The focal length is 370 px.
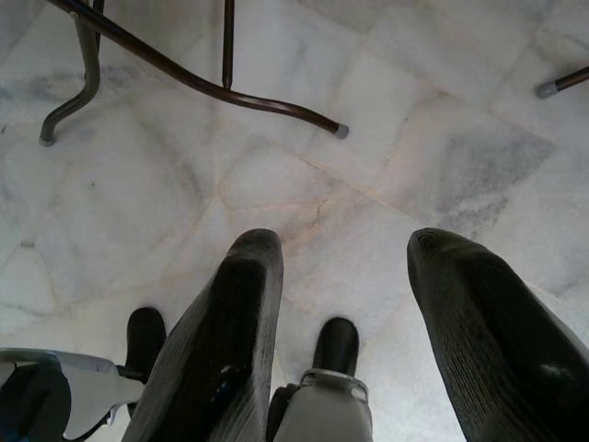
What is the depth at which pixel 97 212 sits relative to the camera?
0.764 metres

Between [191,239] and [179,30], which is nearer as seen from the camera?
[191,239]

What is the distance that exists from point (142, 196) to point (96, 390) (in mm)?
428

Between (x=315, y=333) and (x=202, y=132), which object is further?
(x=202, y=132)

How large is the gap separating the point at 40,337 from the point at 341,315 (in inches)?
23.08

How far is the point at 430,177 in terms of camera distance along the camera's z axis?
0.692 m

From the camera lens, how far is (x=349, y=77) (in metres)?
0.756

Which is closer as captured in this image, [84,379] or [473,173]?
[84,379]

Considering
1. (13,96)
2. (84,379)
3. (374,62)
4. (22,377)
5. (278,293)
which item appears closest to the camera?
(278,293)

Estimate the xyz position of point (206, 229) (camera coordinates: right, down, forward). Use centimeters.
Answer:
(-17.2, 2.1, 72.3)

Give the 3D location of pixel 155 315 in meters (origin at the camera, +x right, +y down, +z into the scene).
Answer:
(-0.261, 0.179, 0.691)

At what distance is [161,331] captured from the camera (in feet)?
2.194

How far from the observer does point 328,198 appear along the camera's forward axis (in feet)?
2.314

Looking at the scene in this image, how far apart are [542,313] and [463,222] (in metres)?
0.659

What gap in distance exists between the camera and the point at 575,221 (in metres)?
0.646

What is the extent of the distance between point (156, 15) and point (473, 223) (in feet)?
2.714

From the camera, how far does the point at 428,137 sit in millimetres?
709

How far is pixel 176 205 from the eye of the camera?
0.742m

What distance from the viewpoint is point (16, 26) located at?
910mm

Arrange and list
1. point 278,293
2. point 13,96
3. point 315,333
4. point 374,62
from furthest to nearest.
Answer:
point 13,96 > point 374,62 > point 315,333 > point 278,293

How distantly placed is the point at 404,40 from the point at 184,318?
831 mm

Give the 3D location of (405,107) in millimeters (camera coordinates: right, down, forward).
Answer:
(215, -218, 728)

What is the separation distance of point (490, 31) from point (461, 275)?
0.865m
